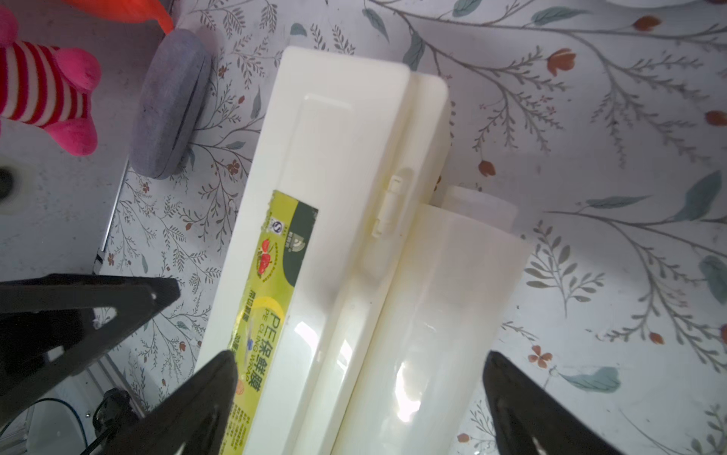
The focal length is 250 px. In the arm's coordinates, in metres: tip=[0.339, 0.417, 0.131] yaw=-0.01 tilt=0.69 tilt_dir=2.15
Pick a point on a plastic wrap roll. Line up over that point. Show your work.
Plastic wrap roll: at (463, 261)
Going straight down, the gripper lands at: (397, 331)
Gap right in the picture ≈ 0.035 m
Gap up in the picture ≈ 0.036 m
Picture right, in the arm's axes = (cos(yaw), sin(yaw)) = (cos(-0.01), sin(-0.01)) = (1.000, -0.010)
Picture up, in the arm's axes = (-sin(yaw), cos(yaw)) = (0.010, 1.000)
Move = gap right · picture right + gap up · picture up = 0.035 · (1.000, -0.010) + 0.036 · (0.010, 1.000) = (0.035, 0.036) m
Goal = tip + move = (0.339, 0.417) + (0.035, 0.036) = (0.374, 0.453) m
Length of the move = √(0.035² + 0.036²) = 0.050 m
Lined up before moving (within 0.02 m)? 0.050 ≥ 0.02, so no
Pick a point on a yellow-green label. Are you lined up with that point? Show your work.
Yellow-green label: at (291, 215)
Going straight down, the gripper lands at: (397, 331)
Gap right in the picture ≈ -0.047 m
Gap up in the picture ≈ 0.058 m
Picture right, in the arm's axes = (cos(yaw), sin(yaw)) = (cos(-0.01), sin(-0.01)) = (1.000, -0.010)
Picture up, in the arm's axes = (-sin(yaw), cos(yaw)) = (0.010, 1.000)
Move = gap right · picture right + gap up · picture up = -0.047 · (1.000, -0.010) + 0.058 · (0.010, 1.000) = (-0.046, 0.058) m
Goal = tip + move = (0.339, 0.417) + (-0.046, 0.058) = (0.293, 0.475) m
Length of the move = √((-0.046)² + 0.058²) = 0.074 m
Lined up (within 0.02 m)? 0.074 ≥ 0.02, so no
